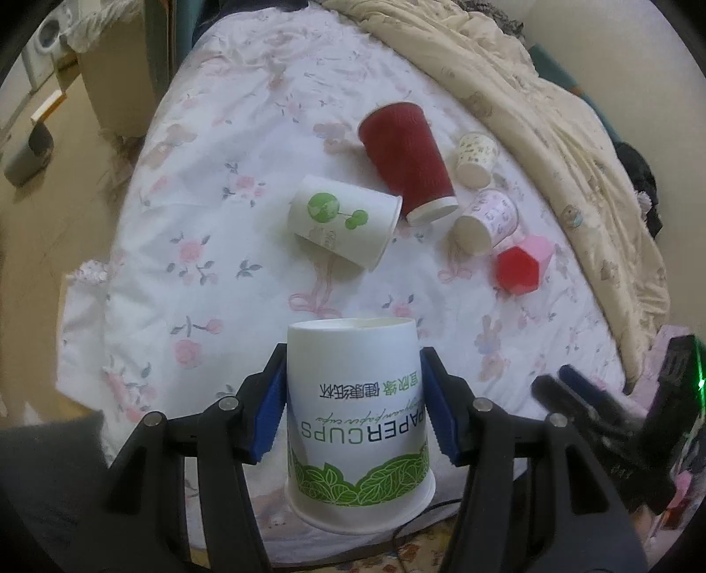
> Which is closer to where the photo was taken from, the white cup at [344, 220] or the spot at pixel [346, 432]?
The spot at pixel [346, 432].
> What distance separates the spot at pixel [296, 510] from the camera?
~0.082 metres.
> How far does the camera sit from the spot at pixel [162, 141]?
~0.201 metres.
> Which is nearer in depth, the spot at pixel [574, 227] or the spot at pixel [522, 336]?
The spot at pixel [522, 336].
